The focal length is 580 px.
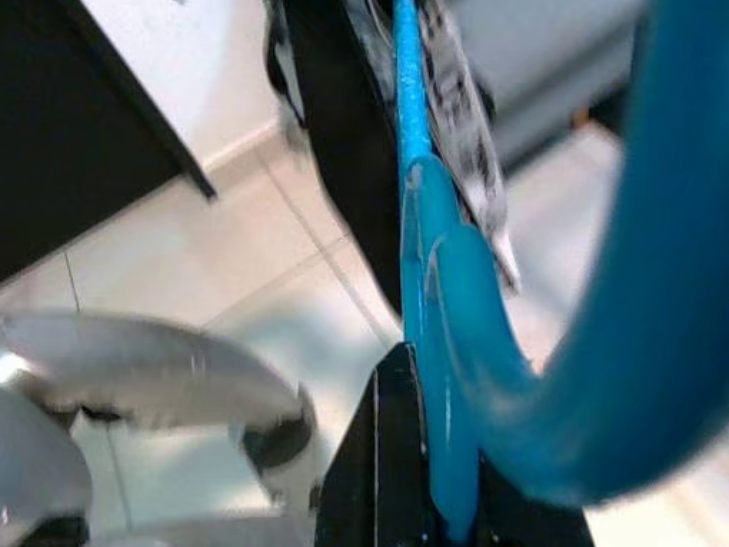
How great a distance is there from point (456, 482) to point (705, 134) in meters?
0.04

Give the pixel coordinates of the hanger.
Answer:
(726,232)

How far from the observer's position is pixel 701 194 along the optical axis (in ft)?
0.18

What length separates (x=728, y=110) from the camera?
0.175 ft

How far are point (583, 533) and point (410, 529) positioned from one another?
2.0 cm

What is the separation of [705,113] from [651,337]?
0.02 meters

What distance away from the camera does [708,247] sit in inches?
2.13

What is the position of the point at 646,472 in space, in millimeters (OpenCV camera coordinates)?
(29, 20, 57)

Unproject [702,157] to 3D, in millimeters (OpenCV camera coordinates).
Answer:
(33, -11, 54)

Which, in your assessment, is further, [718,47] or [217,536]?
[217,536]

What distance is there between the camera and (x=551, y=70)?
2.814 ft

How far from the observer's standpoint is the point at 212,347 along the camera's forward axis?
563mm

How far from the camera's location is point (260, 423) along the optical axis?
652 mm

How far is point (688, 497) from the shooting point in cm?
78.2

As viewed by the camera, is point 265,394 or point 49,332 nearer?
point 49,332

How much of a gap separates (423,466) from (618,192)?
38mm

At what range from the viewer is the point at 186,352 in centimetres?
53.0

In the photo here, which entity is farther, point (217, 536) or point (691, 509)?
point (691, 509)
